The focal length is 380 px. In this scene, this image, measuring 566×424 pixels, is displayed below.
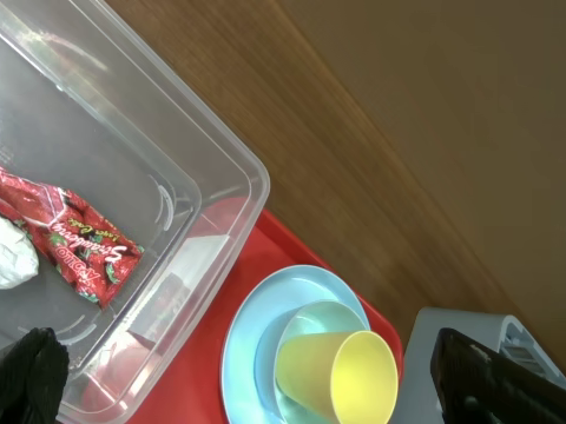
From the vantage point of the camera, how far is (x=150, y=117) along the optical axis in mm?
283

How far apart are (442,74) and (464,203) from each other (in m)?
0.206

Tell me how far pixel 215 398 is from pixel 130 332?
10.5 cm

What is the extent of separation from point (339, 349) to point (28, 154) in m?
0.269

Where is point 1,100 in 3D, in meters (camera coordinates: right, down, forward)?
(-0.202, -0.080, 0.256)

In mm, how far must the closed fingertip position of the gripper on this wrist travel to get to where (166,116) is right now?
211

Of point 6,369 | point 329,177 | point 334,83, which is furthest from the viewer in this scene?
point 334,83

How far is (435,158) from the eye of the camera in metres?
0.536

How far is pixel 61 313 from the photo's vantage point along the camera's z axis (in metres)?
0.256

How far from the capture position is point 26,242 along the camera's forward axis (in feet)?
0.746

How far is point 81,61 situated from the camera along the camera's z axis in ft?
0.886

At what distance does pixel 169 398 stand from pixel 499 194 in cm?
48.3

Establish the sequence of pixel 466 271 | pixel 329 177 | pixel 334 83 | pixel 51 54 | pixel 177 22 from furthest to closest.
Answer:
1. pixel 466 271
2. pixel 334 83
3. pixel 329 177
4. pixel 177 22
5. pixel 51 54

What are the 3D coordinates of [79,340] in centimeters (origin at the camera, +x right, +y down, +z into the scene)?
(-14.5, 9.2, 26.0)

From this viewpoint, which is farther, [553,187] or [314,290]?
[553,187]

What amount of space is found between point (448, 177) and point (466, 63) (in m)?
0.169

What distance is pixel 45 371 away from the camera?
0.269 ft

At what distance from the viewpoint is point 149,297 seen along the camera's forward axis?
279 millimetres

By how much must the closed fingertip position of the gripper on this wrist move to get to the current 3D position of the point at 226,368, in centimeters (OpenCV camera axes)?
(-3.9, 9.9, 22.7)

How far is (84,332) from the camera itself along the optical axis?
263mm

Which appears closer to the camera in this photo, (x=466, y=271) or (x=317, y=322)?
(x=317, y=322)

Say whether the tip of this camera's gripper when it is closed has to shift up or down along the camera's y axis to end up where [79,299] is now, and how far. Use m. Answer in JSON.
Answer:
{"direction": "down", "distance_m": 0.030}

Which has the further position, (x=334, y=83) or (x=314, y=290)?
(x=334, y=83)

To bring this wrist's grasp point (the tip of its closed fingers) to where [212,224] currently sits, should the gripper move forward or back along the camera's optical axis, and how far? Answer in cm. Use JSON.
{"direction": "forward", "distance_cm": 18.8}

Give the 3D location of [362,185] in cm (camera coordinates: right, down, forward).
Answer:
(9.9, -3.3, 49.4)

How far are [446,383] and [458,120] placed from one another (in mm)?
453

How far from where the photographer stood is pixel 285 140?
42.8 centimetres
